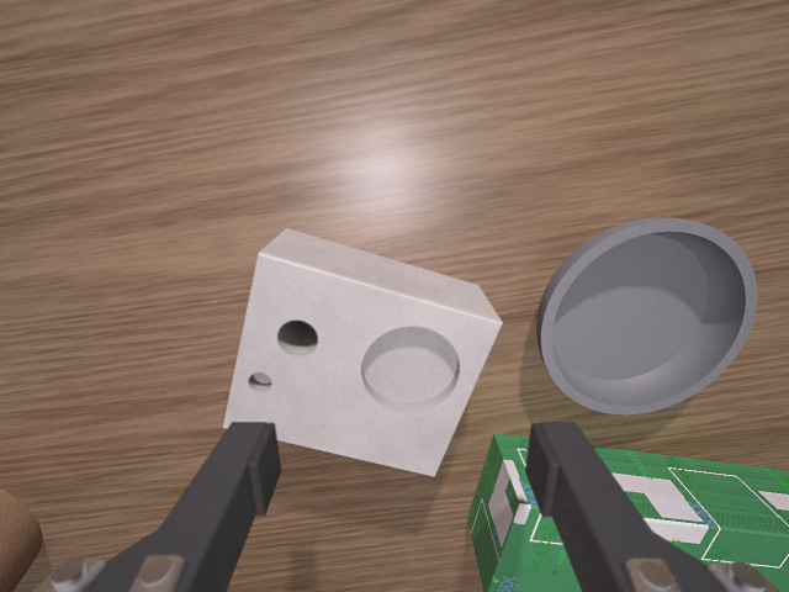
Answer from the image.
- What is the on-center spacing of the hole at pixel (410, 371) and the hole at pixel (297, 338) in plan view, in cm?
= 3.7
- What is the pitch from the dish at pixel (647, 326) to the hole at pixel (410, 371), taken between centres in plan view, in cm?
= 8.8
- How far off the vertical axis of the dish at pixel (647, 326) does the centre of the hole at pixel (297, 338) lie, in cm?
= 12.3
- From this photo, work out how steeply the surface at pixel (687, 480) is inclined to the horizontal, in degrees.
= 90
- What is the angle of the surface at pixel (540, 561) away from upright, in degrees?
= 90
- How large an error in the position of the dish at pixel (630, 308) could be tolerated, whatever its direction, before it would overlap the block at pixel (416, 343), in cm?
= 2.1
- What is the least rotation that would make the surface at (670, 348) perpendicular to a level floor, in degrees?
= 90
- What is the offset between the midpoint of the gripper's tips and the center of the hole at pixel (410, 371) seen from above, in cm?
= 1.0
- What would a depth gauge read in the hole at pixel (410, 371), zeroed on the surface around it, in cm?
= 0.5
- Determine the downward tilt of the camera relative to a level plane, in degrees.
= 69
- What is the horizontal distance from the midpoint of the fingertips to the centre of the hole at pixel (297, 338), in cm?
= 3.8
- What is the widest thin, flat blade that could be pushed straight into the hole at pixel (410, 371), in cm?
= 3.2
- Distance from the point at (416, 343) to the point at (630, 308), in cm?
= 9.1
